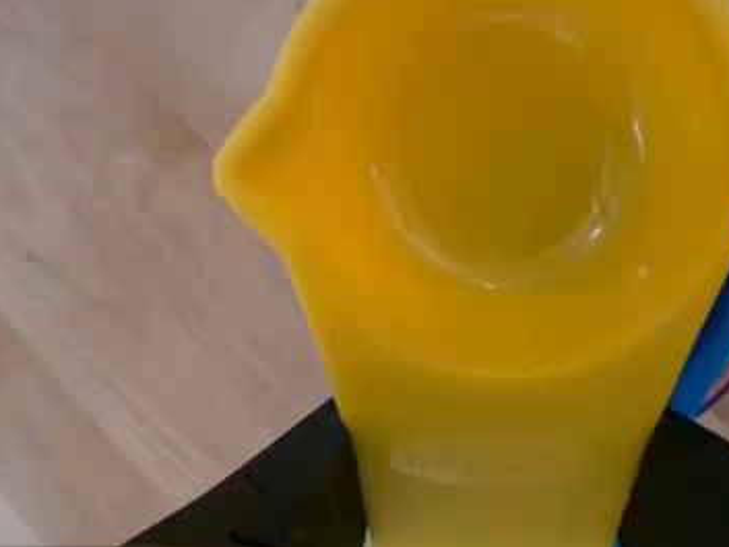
What's the camera's distance to the spot at <21, 316>?
Answer:
approx. 23.0 cm
Camera distance of the spot at <38, 424>?
Answer:
approx. 23.0 cm
what is distance of the spot at <725, 65> to the camera
Answer:
approx. 6.6 cm
Judge whether the spot at <102, 46> lies more than 40 cm away from the camera. Write 1 for yes and 0 for no.
Answer:
0
How far away from the viewer does the spot at <434, 275> sit?
Answer:
approx. 7.9 cm
